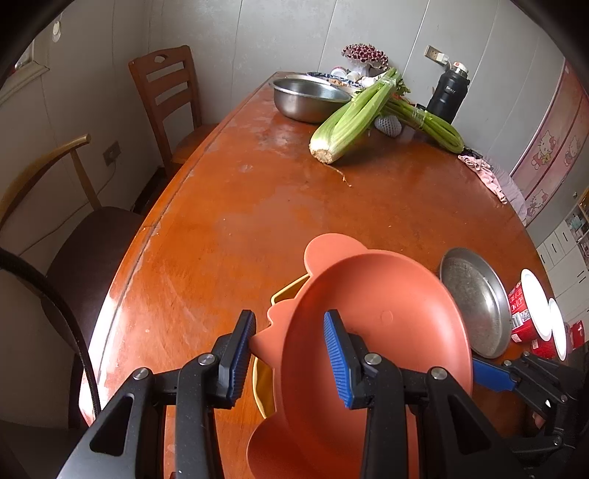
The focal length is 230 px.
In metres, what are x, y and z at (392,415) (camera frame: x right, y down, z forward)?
(0.030, 0.047, 0.050)

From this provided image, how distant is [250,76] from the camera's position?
794 mm

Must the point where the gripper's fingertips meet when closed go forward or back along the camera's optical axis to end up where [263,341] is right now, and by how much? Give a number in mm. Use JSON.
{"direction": "back", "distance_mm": 28}

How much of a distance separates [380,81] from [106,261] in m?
0.772

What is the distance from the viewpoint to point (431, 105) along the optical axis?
19.98 inches

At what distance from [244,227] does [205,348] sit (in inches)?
4.50

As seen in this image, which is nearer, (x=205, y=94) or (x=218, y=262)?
(x=218, y=262)

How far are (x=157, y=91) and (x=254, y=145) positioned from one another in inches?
27.49

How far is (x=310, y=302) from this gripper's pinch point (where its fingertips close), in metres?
0.014

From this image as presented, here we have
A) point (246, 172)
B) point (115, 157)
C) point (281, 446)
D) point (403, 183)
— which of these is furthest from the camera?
point (115, 157)

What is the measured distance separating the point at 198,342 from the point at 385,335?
13.1 cm

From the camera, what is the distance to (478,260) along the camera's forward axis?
8.57 inches

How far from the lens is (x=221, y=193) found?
229mm

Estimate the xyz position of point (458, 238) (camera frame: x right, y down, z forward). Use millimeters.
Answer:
(243, -28, 263)

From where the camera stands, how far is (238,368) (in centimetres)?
7.8

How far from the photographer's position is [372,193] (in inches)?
10.79

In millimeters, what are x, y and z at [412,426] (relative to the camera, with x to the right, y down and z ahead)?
(75, 105, 97)

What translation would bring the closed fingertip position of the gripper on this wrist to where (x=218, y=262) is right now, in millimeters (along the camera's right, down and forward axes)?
(-62, -31, 52)

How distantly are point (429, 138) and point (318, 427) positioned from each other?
743 millimetres

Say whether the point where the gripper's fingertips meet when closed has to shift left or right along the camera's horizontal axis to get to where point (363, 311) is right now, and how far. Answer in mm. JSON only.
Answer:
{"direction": "right", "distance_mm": 49}

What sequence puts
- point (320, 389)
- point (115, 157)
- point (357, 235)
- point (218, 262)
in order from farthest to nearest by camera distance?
1. point (115, 157)
2. point (357, 235)
3. point (218, 262)
4. point (320, 389)

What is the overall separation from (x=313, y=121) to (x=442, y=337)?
394 millimetres

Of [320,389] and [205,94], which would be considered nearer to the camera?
[320,389]

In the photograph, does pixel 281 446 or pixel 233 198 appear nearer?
pixel 281 446

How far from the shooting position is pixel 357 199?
0.260m

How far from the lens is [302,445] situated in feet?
0.259

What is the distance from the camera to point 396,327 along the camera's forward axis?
14.3 centimetres
